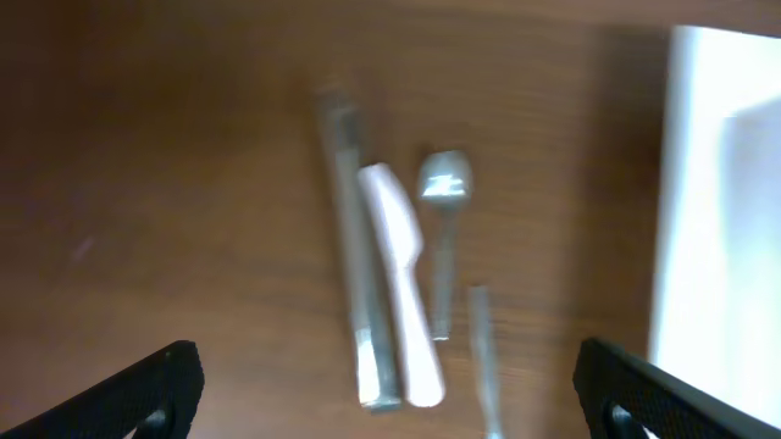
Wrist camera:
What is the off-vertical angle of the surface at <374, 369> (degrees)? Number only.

88

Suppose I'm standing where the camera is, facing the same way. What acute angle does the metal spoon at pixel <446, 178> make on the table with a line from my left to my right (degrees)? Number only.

82

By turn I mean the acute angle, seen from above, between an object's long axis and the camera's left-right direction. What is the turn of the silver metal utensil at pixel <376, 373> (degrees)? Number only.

80

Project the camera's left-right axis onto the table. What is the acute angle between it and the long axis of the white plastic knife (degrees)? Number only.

77

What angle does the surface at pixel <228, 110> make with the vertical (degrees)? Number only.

90

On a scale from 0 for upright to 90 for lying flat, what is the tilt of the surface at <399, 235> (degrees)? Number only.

88

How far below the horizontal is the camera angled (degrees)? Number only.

77

